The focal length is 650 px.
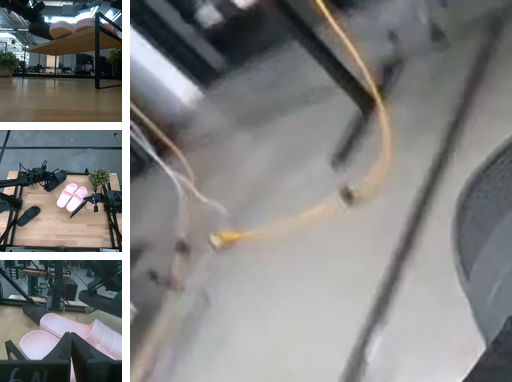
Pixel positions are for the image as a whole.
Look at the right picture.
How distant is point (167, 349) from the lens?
9.809 ft

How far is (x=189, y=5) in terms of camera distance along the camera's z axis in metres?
4.805

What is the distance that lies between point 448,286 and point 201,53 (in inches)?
142.13

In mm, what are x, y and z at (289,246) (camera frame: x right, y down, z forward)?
(-116, 236, 2860)

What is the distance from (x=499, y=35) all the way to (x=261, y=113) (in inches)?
72.94

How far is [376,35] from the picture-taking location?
12.528ft

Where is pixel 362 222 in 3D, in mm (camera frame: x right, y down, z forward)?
(167, 123, 2589)

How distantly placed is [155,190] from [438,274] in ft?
9.664

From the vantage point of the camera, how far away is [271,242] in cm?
300.9

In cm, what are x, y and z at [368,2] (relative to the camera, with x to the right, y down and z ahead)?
(28.2, -106.1, 380.6)

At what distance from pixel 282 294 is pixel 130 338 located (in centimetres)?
91.4

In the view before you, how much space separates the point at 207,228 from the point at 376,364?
6.051 ft

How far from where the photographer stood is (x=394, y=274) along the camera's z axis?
2.198 meters

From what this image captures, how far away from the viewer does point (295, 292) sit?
256.5 centimetres

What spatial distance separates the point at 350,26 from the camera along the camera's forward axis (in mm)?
3982

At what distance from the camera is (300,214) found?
300.6 cm

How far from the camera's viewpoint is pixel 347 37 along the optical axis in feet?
13.074
